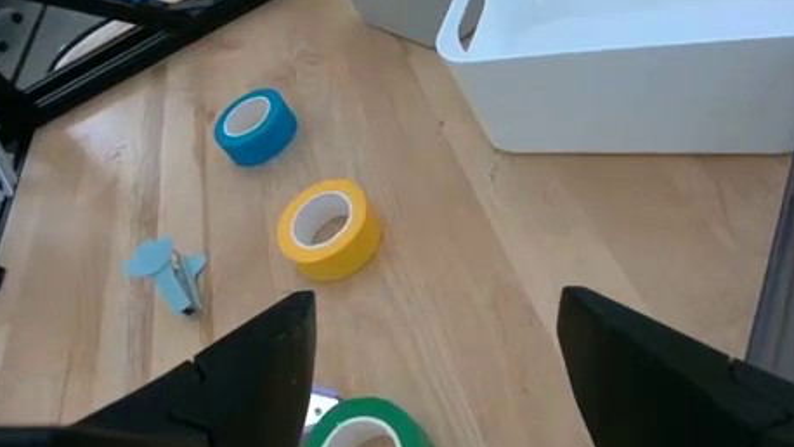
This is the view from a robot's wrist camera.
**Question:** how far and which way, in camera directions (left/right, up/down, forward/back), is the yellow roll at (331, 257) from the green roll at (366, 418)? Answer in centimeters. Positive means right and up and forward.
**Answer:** [-2.2, 6.9, 7.0]

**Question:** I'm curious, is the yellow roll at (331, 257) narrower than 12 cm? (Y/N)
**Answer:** Y

